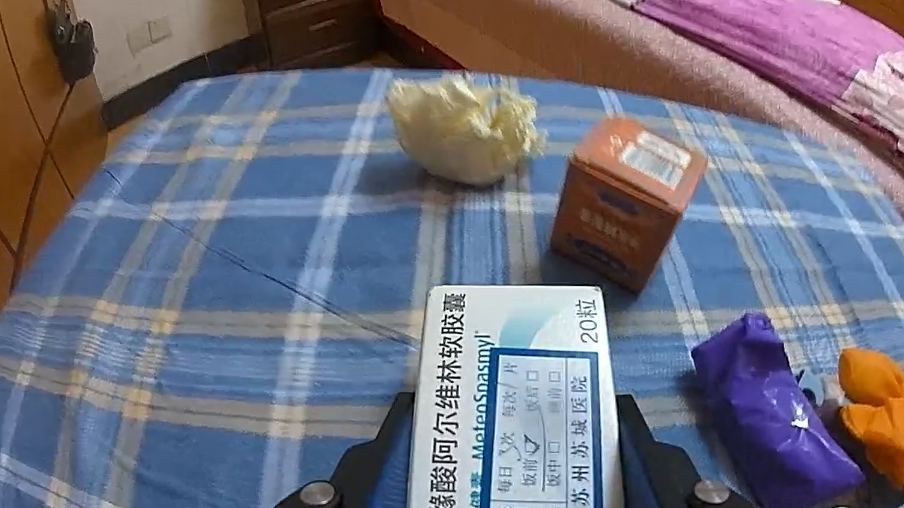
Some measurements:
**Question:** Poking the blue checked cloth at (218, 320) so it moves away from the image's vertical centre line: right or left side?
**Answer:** Right.

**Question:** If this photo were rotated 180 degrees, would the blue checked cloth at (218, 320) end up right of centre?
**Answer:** Yes.

